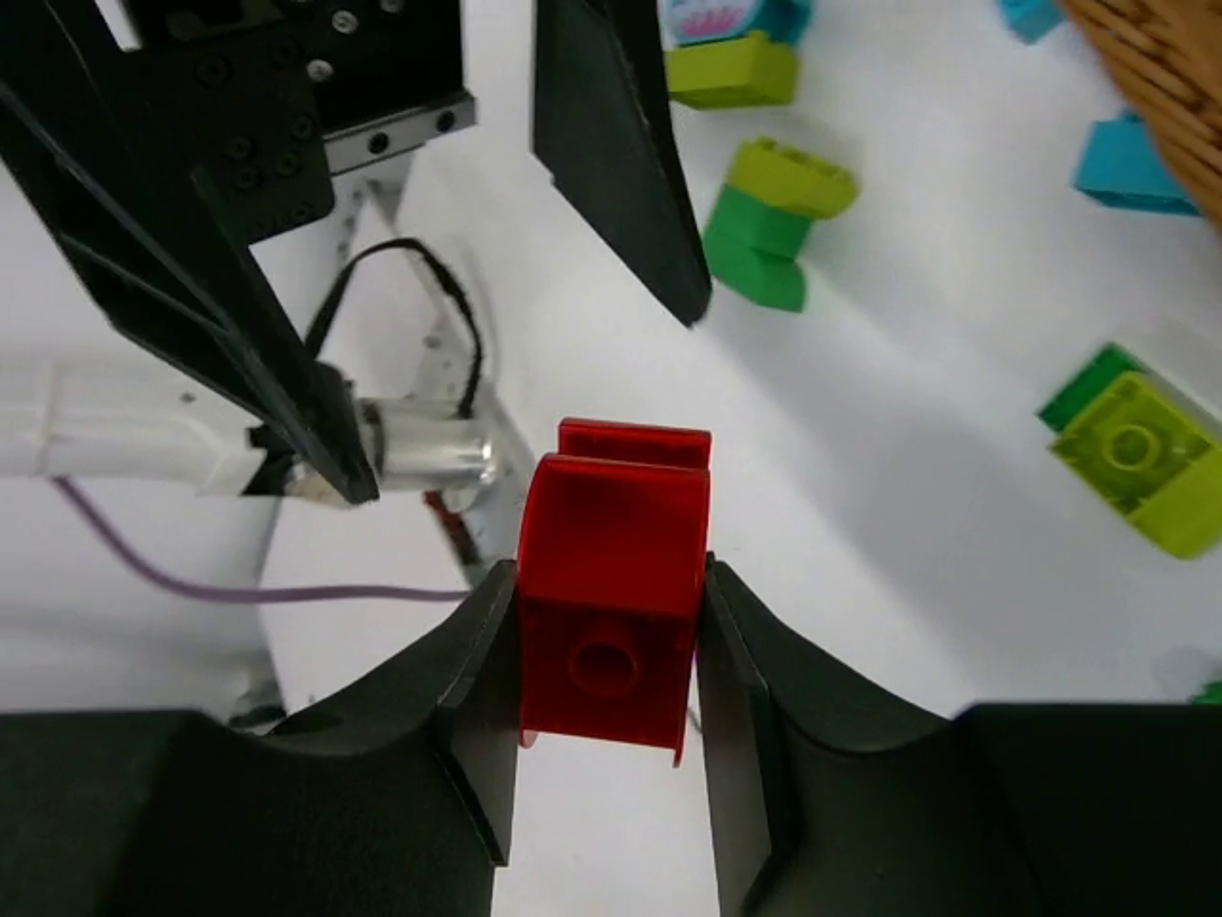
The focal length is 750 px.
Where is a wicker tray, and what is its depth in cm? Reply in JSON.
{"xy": [1159, 46], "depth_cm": 18.3}
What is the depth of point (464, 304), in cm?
52.9
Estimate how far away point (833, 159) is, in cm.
32.3
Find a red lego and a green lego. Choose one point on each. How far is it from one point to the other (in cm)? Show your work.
Red lego: pixel (617, 505), depth ≈ 13.5 cm
Green lego: pixel (770, 230), depth ≈ 31.9 cm
Offset across the image ≈ 12.5 cm
Depth offset = 31.9 − 13.5 = 18.4 cm
Total distance = √(offset across the image² + depth offset²) = √(12.5² + 18.4²) = 22.2 cm
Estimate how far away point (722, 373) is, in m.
0.375
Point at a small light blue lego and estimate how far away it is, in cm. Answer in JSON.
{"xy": [1121, 172], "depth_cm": 21.3}
